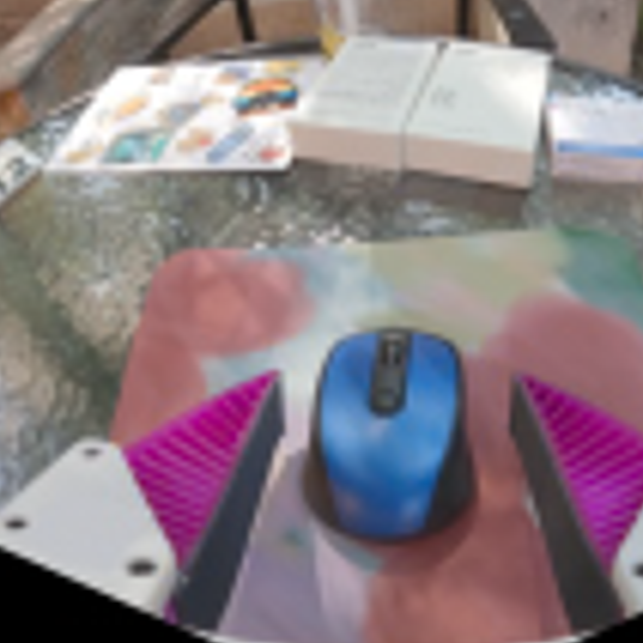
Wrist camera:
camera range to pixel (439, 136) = 28 centimeters
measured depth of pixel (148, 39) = 199 centimeters
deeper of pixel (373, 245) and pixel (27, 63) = pixel (27, 63)
